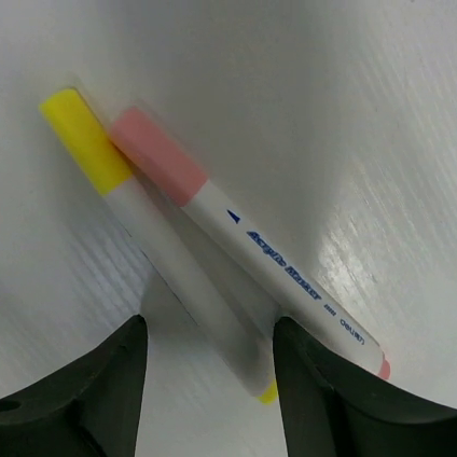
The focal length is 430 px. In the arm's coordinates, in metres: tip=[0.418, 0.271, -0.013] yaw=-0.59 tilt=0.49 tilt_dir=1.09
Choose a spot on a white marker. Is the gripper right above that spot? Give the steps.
White marker: at (247, 355)
Spot straight below the gripper: (210, 325)
Gap right in the picture ≈ 0.014 m
Gap up in the picture ≈ -0.011 m
Picture right, in the arm's axes = (cos(yaw), sin(yaw)) = (cos(-0.59), sin(-0.59)) = (0.831, -0.556)
Picture up, in the arm's axes = (-sin(yaw), cos(yaw)) = (0.556, 0.831)
Move = gap right * picture right + gap up * picture up = 0.014 * (0.831, -0.556) + (-0.011) * (0.556, 0.831) = (0.006, -0.017) m
Target = tip + move = (0.418, 0.271) + (0.006, -0.017) = (0.424, 0.254) m
Length of the move = sqrt(0.006^2 + (-0.017)^2) = 0.018 m
Lined up (within 0.02 m)? 0.018 < 0.02, so yes
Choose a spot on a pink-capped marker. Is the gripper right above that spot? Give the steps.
Pink-capped marker: at (137, 135)
Spot straight below the gripper: (210, 325)
Gap right in the picture ≈ -0.020 m
Gap up in the picture ≈ 0.065 m
Picture right, in the arm's axes = (cos(yaw), sin(yaw)) = (cos(-0.59), sin(-0.59)) = (0.831, -0.556)
Picture up, in the arm's axes = (-sin(yaw), cos(yaw)) = (0.556, 0.831)
Move = gap right * picture right + gap up * picture up = -0.020 * (0.831, -0.556) + 0.065 * (0.556, 0.831) = (0.020, 0.065) m
Target = tip + move = (0.418, 0.271) + (0.020, 0.065) = (0.438, 0.336) m
Length of the move = sqrt(0.020^2 + 0.065^2) = 0.068 m
Lined up (within 0.02 m)? 0.068 >= 0.02, so no
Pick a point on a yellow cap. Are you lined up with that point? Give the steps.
Yellow cap: at (70, 118)
Spot straight below the gripper: (210, 325)
Gap right in the picture ≈ -0.040 m
Gap up in the picture ≈ 0.070 m
Picture right, in the arm's axes = (cos(yaw), sin(yaw)) = (cos(-0.59), sin(-0.59)) = (0.831, -0.556)
Picture up, in the arm's axes = (-sin(yaw), cos(yaw)) = (0.556, 0.831)
Move = gap right * picture right + gap up * picture up = -0.040 * (0.831, -0.556) + 0.070 * (0.556, 0.831) = (0.006, 0.080) m
Target = tip + move = (0.418, 0.271) + (0.006, 0.080) = (0.424, 0.351) m
Length of the move = sqrt(0.006^2 + 0.080^2) = 0.080 m
Lined up (within 0.02 m)? 0.080 >= 0.02, so no
